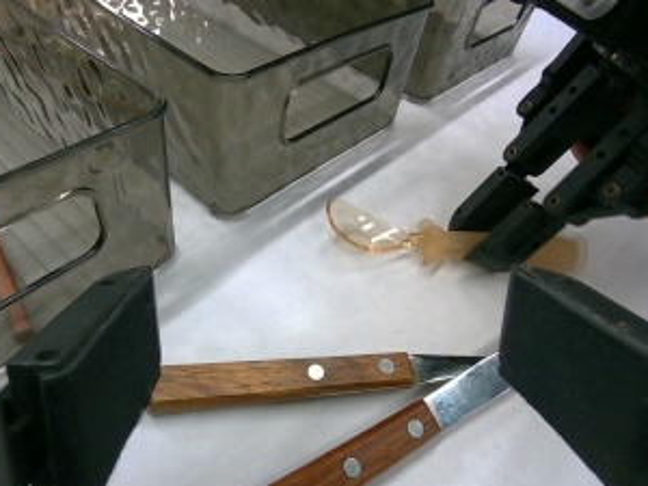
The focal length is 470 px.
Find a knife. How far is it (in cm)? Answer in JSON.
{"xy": [279, 381], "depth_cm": 16.9}
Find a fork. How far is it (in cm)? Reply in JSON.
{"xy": [344, 463], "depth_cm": 15.1}
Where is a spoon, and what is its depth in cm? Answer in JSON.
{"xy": [370, 230], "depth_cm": 24.2}
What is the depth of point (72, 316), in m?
0.076
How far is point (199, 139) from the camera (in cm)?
20.8
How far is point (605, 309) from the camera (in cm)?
7.7
